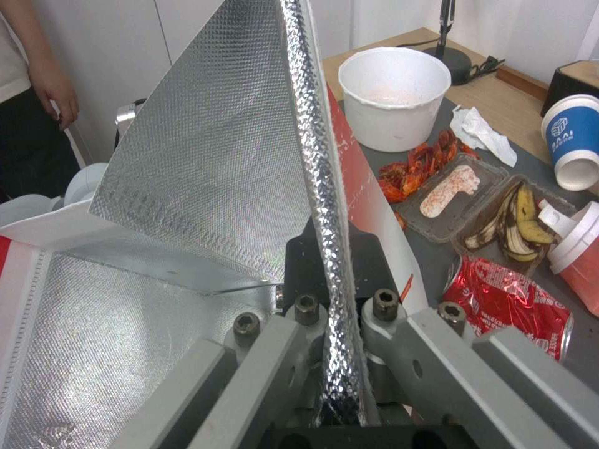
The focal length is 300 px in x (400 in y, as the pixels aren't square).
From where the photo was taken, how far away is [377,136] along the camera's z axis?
58.5cm

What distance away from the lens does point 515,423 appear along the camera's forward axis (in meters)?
0.058

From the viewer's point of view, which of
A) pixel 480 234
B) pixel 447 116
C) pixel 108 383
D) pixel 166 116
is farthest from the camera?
pixel 447 116

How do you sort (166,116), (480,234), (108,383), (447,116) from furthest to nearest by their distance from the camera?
(447,116) → (480,234) → (108,383) → (166,116)

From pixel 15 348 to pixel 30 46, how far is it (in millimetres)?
751

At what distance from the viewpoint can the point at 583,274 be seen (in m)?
0.372

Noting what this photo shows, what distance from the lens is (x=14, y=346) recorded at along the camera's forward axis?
21.0 centimetres

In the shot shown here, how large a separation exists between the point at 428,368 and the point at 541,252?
0.446 meters

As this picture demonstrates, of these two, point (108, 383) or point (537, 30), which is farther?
point (537, 30)

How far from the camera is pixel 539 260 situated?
40.8 centimetres

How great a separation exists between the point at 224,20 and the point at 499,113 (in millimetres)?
736

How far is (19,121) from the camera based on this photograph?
0.727m

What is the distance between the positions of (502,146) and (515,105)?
7.03 inches

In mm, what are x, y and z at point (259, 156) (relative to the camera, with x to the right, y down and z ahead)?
(-23, -30, 169)

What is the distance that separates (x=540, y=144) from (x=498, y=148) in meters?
0.101

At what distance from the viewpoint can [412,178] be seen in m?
0.528

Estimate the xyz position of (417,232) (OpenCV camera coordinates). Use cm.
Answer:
(18.2, 0.6, 47.0)

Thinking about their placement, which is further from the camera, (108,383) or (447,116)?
(447,116)

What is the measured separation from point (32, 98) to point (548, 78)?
4.082 feet

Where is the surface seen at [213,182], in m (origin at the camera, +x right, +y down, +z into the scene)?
(-0.049, -0.019, 0.173)

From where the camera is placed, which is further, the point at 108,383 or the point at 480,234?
the point at 480,234

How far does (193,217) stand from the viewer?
17.9cm

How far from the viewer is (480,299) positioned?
0.382 meters
